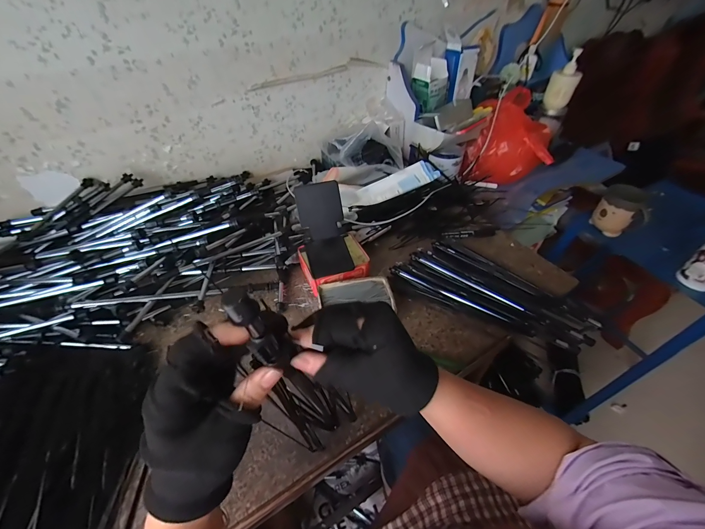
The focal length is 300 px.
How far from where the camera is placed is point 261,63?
0.65 metres

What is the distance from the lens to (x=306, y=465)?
1.258ft

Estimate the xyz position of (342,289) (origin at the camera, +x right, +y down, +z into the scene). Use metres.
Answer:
(-0.018, 0.045, 0.545)

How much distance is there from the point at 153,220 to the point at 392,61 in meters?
0.70

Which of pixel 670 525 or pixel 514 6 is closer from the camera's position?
pixel 670 525

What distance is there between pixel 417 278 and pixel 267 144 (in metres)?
0.52

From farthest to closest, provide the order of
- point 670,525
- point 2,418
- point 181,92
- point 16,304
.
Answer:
point 181,92 > point 16,304 > point 2,418 > point 670,525

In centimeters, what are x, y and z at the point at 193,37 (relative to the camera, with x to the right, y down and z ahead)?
(-30.4, -43.3, 57.3)

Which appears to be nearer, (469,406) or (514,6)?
(469,406)

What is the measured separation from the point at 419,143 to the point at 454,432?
687mm

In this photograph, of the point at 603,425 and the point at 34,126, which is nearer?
the point at 34,126

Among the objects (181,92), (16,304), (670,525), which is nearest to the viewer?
(670,525)

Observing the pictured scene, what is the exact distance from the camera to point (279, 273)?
1.980 feet

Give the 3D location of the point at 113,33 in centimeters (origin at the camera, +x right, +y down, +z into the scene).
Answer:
(-41.1, -39.7, 51.7)

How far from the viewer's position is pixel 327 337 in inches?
8.44

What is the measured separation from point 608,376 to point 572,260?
48.7cm

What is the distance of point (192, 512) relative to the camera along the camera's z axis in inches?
7.60

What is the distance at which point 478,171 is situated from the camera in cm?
88.0

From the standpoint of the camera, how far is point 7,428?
0.36 meters

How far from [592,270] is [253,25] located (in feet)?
4.81

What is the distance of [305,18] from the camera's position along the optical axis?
0.65 meters

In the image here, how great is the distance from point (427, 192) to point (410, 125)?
0.663 feet

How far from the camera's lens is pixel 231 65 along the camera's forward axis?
628 mm
